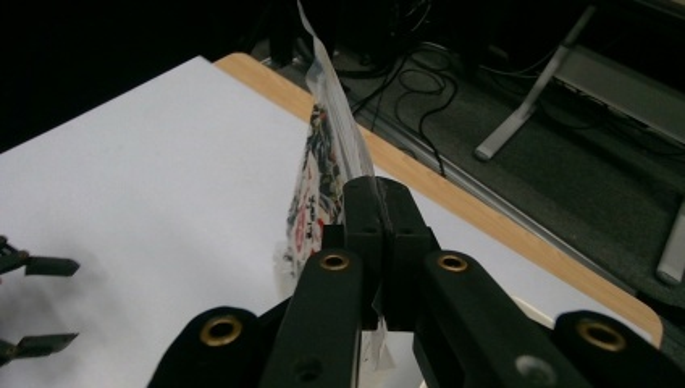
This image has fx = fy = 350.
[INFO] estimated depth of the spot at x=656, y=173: 1.473m.
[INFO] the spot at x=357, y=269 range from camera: 0.072m.
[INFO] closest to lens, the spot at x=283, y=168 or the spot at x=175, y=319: The spot at x=175, y=319.
